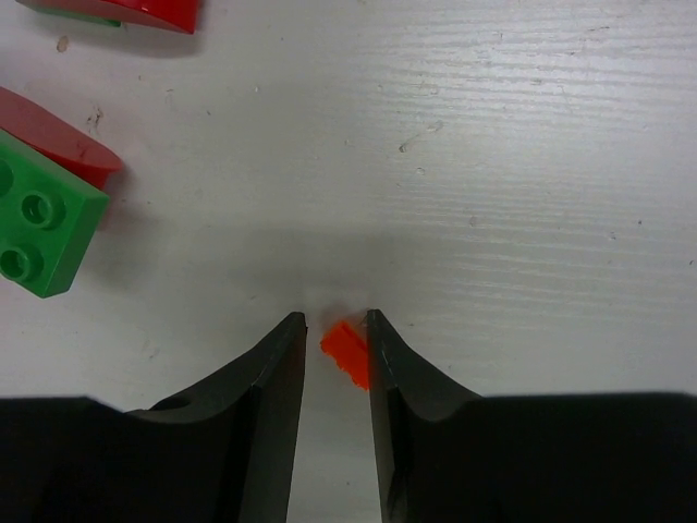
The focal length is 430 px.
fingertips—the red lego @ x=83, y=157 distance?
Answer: 9.6 cm
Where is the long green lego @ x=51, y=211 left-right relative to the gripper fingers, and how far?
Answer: 6.8 cm left
